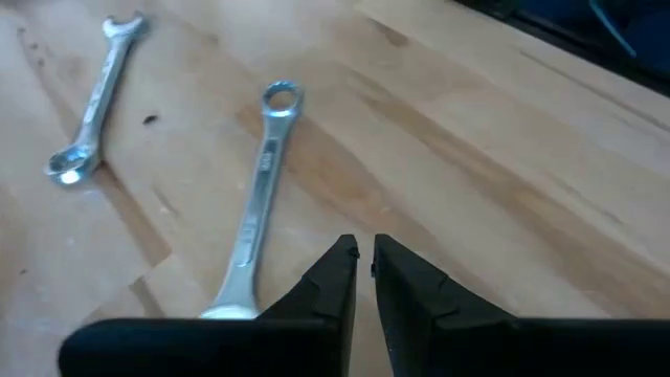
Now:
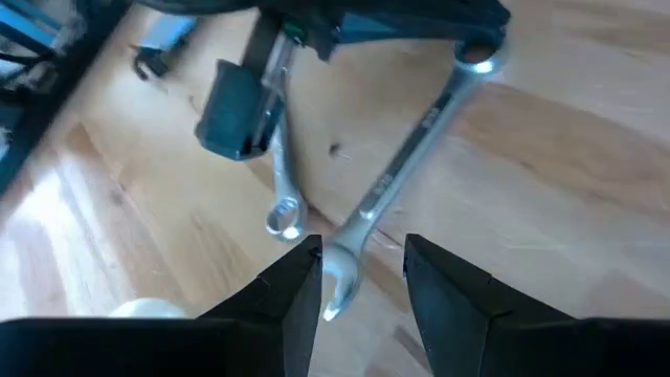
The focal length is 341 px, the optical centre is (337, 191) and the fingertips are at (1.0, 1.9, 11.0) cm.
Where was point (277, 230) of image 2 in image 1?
[55, 172]
